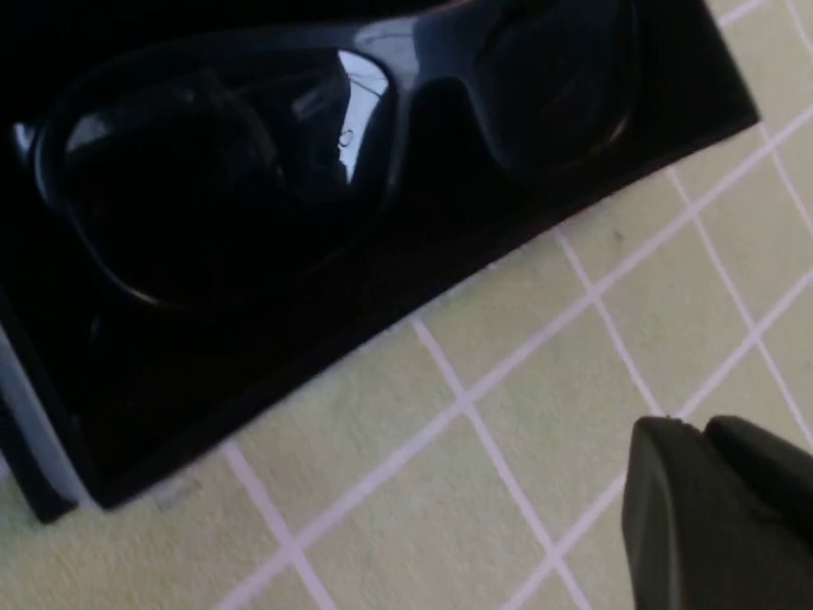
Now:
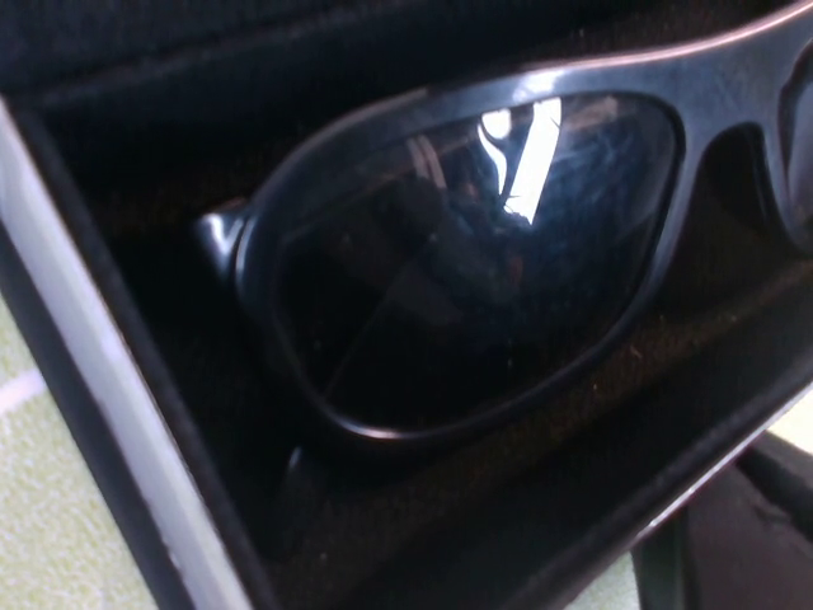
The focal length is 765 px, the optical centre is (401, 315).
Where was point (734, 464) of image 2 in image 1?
on the gripper
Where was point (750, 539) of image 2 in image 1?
on the gripper
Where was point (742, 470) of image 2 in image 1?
on the gripper
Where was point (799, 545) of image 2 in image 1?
on the gripper
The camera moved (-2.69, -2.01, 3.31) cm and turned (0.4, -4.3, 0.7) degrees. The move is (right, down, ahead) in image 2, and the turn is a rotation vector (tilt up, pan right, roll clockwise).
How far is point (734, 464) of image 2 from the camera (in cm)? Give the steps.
Same point in image 1: it moves with the camera, so can't triangulate
Depth by eye ~ 9.2 cm
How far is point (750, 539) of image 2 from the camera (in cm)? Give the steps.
Same point in image 1: it moves with the camera, so can't triangulate
Depth by eye ~ 7.5 cm
